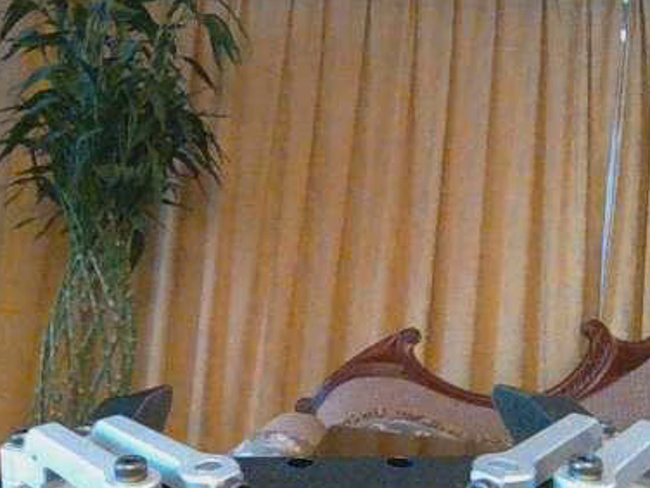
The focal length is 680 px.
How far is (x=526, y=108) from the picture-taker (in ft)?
8.87

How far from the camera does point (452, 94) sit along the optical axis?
9.026ft

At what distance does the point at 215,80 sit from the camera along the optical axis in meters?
2.87

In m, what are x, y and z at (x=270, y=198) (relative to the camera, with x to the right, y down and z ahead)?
(-0.226, -0.189, 2.811)

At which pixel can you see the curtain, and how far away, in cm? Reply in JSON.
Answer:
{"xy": [436, 163], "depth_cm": 272.3}

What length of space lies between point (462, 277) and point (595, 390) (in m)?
0.72

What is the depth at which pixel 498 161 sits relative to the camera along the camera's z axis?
2703 millimetres

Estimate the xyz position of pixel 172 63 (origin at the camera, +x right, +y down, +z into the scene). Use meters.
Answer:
(-0.541, -0.639, 2.386)

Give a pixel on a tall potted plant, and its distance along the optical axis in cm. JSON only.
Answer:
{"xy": [99, 163], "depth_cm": 209.9}

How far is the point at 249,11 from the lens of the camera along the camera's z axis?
287.7 centimetres

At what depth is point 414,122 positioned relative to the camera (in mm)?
2760

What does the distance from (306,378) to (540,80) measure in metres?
1.50

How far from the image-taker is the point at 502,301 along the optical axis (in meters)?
2.67

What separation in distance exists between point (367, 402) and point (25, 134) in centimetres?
135.8

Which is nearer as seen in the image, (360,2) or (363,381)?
(363,381)

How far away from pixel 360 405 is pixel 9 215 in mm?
1850

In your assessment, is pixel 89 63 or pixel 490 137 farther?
pixel 490 137

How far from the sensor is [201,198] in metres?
2.84
